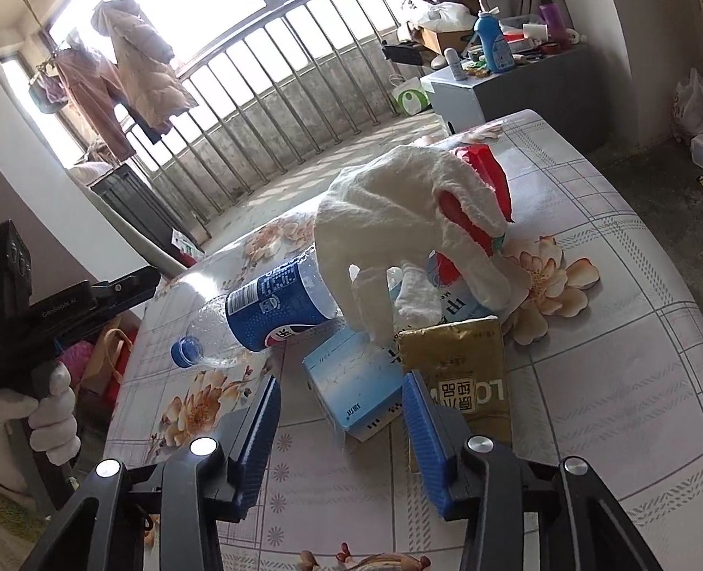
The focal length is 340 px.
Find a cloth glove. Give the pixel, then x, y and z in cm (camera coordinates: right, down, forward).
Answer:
[397, 230], at (3.0, -3.5, 21.2)

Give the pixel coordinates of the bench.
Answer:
(588, 323)

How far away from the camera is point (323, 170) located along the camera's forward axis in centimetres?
193.4

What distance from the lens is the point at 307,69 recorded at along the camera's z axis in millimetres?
1839

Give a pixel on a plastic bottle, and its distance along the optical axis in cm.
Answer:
[267, 306], 25.9 cm

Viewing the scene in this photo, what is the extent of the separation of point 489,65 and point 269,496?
1.07 metres

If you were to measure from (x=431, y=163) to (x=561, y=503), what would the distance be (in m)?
0.21

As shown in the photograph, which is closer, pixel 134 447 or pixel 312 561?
pixel 312 561

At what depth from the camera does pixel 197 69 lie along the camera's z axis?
170.1 centimetres

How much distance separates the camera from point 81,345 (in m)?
0.97

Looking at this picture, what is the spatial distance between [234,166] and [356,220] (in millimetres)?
2314

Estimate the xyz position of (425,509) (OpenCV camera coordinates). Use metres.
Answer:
(0.042, 0.124, 0.153)

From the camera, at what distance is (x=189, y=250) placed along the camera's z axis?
158.7 centimetres

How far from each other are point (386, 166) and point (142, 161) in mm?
2566

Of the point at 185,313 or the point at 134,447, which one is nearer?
the point at 134,447

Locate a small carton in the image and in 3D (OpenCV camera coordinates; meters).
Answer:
(359, 382), at (0.005, 0.059, 0.197)

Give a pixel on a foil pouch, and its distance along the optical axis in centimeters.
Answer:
(468, 372), 15.1 centimeters

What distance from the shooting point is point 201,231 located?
209.5cm

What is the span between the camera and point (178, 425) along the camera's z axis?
29.8 cm

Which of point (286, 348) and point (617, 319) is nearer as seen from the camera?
point (617, 319)

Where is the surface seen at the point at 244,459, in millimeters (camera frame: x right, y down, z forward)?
(-27, 44, 74)

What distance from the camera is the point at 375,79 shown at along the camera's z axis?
1.93m
